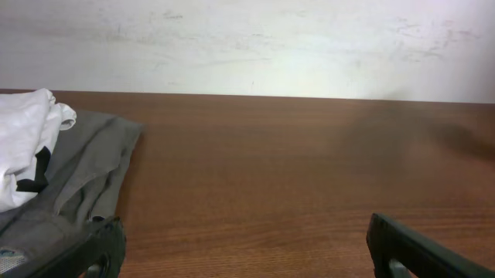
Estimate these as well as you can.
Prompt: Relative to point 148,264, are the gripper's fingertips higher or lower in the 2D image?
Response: higher

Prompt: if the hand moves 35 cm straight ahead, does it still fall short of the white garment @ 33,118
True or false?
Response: false

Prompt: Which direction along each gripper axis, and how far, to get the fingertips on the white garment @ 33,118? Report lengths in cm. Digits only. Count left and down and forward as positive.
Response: (24.7, 3.2, 19.6)

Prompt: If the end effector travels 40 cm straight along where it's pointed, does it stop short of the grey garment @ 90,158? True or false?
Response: false

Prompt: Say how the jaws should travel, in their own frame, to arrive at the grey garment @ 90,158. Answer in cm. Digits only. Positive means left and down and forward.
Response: (19.3, 8.3, 19.2)

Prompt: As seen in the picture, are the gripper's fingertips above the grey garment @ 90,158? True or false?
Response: false

